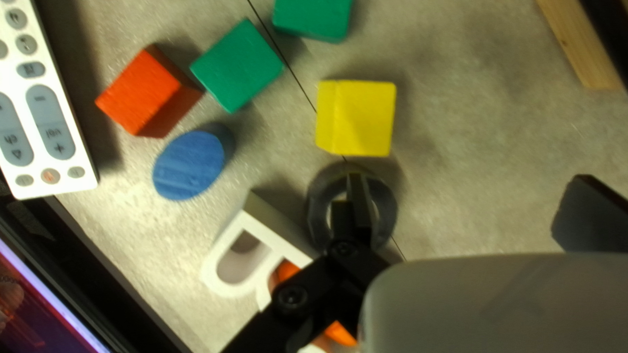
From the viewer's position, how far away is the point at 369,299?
77 mm

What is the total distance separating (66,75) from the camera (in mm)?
209

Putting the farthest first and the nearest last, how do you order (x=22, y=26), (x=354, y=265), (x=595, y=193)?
(x=22, y=26), (x=595, y=193), (x=354, y=265)

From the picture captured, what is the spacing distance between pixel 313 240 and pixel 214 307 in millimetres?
98

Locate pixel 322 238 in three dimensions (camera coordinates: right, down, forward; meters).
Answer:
(0.005, 0.037, 0.214)

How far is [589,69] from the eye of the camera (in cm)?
21.6

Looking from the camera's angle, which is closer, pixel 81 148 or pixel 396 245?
pixel 81 148

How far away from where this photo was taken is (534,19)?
22.2 centimetres

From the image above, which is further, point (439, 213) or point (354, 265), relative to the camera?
point (439, 213)

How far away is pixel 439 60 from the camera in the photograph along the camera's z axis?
0.22 m

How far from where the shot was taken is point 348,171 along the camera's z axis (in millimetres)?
218

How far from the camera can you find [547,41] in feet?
0.74

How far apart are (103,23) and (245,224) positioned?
5.69 inches

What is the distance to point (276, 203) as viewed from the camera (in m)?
0.24

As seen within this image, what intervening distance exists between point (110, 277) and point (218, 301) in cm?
7.5

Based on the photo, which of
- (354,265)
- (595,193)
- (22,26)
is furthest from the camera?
(22,26)

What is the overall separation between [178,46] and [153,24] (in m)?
0.02

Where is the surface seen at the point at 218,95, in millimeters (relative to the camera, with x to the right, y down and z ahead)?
(-51, -44, 187)

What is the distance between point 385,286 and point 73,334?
261 mm

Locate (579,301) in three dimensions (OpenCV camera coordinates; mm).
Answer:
(53, 25, 70)

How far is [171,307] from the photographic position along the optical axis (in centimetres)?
25.1

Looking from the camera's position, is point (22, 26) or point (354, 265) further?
point (22, 26)

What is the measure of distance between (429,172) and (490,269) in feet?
0.56
